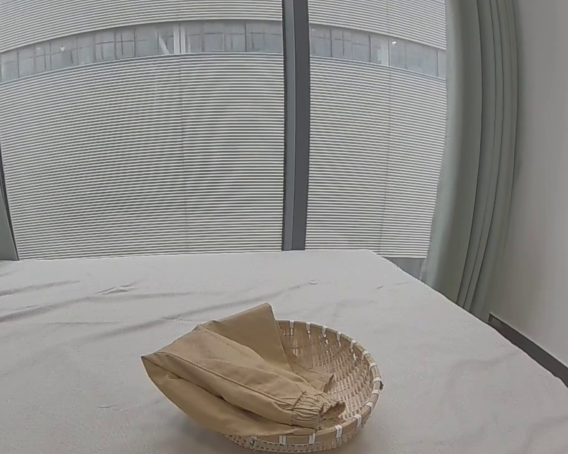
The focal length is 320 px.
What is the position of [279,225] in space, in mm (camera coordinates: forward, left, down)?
(1602, 19, -7)

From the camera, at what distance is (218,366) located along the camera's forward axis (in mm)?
357

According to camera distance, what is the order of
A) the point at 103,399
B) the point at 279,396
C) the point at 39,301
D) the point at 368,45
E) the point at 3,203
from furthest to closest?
the point at 368,45
the point at 3,203
the point at 39,301
the point at 103,399
the point at 279,396

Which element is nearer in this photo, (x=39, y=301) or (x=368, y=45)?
(x=39, y=301)

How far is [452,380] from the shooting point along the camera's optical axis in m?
0.547

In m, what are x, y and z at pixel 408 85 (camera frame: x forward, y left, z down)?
(1.527, -0.594, -0.677)

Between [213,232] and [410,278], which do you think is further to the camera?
[213,232]

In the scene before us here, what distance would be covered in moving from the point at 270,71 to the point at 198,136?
17.48 inches

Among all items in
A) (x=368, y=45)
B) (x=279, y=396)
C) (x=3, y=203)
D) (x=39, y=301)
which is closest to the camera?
(x=279, y=396)

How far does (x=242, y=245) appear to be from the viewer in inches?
61.41

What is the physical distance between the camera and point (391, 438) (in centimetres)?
39.3

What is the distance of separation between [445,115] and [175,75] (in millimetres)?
1274

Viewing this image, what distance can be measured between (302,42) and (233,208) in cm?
79.0

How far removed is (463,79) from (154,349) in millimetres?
1654

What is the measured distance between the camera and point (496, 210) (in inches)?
60.24

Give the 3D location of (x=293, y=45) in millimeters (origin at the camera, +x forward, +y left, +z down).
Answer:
(1368, -66, -774)

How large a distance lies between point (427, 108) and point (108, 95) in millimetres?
1465

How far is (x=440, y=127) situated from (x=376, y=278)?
3.016 feet

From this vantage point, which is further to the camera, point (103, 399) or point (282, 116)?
point (282, 116)

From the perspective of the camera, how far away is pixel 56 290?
845 millimetres

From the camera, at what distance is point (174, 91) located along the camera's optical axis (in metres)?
1.400

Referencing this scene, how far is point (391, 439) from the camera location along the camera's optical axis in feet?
1.274

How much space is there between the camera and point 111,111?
1.338 meters
